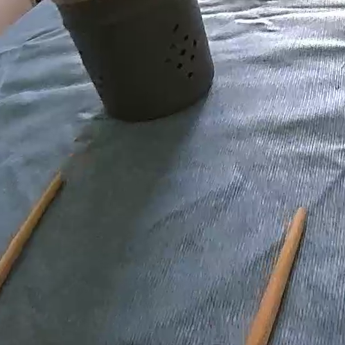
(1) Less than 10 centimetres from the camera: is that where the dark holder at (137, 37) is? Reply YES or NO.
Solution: NO
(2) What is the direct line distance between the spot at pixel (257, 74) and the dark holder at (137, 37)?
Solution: About 8.4 centimetres.
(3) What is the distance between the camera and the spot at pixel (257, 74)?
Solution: Its depth is about 24.1 centimetres.
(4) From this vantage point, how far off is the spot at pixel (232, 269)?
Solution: The camera is 15.0 centimetres from the spot at pixel (232, 269).
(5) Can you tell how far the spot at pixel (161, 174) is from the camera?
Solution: 20.1 centimetres or so.
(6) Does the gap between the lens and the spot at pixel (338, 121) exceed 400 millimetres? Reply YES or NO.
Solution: NO
